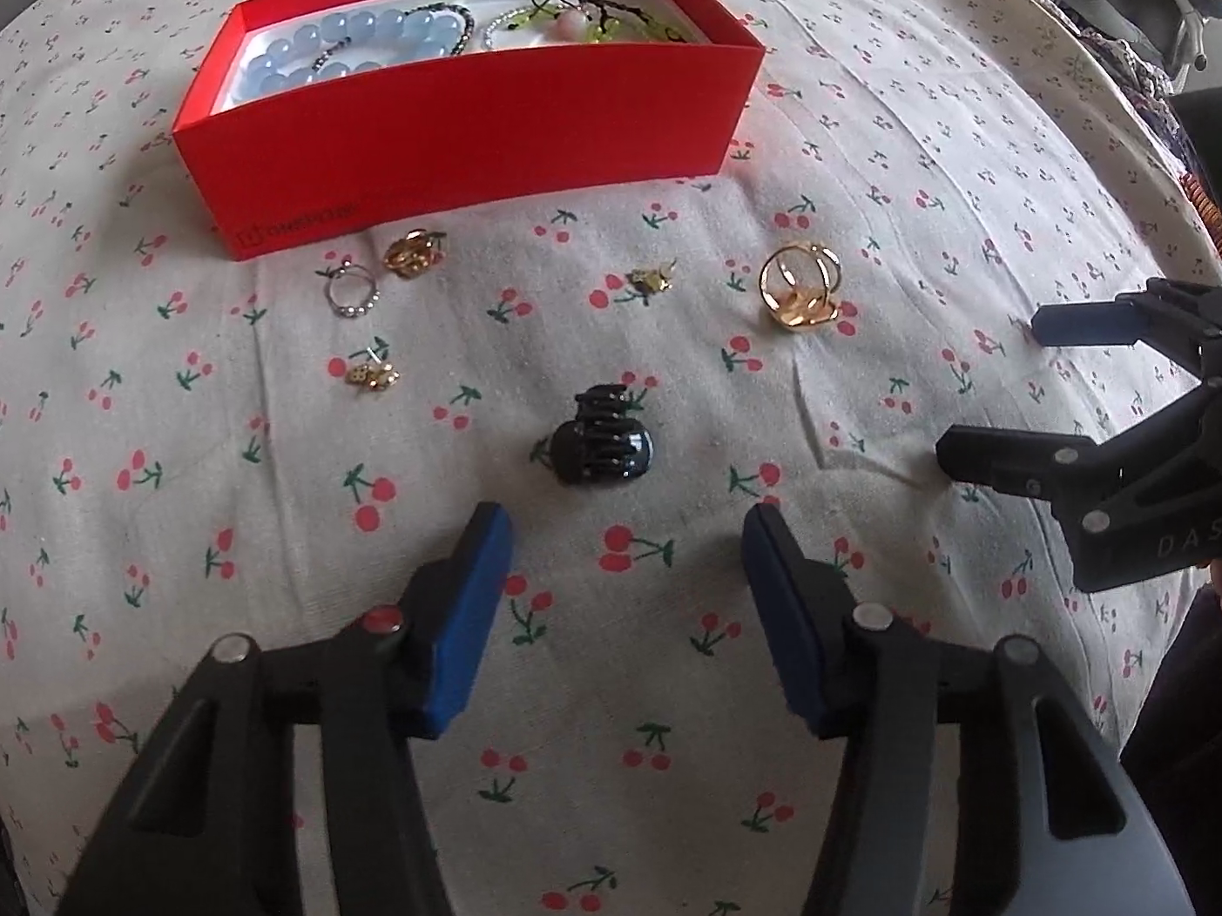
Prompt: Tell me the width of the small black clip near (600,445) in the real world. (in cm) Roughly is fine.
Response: 2

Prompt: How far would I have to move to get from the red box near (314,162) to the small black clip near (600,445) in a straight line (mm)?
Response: 111

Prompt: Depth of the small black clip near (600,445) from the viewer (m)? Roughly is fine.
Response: 0.12

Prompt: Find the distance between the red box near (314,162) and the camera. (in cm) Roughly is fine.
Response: 12

